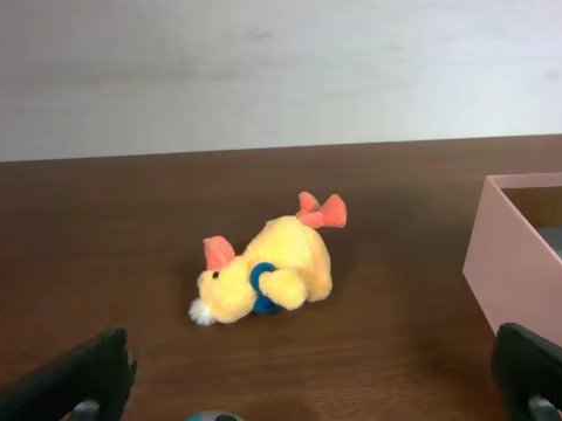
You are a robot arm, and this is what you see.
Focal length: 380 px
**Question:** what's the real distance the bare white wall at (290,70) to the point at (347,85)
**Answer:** The actual distance between the bare white wall at (290,70) and the point at (347,85) is close to 0.089 m.

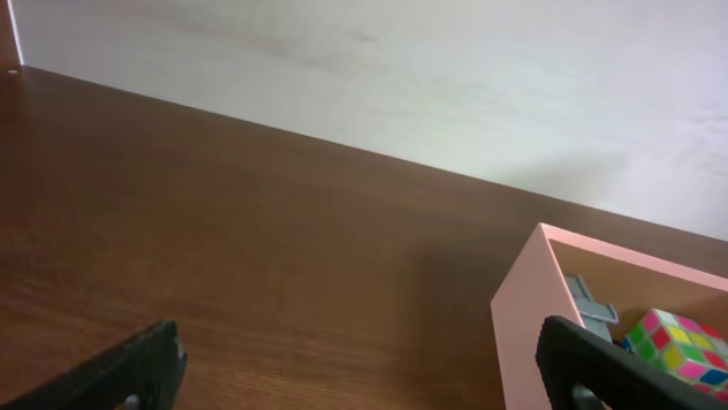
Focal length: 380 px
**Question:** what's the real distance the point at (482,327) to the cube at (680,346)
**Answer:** The actual distance between the point at (482,327) and the cube at (680,346) is close to 0.147 m.

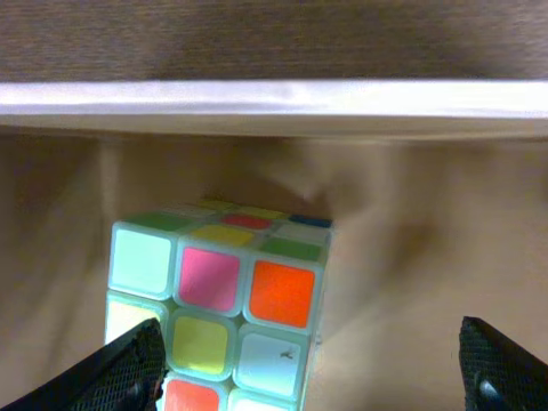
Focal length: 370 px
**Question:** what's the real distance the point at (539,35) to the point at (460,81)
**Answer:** The actual distance between the point at (539,35) and the point at (460,81) is close to 0.029 m.

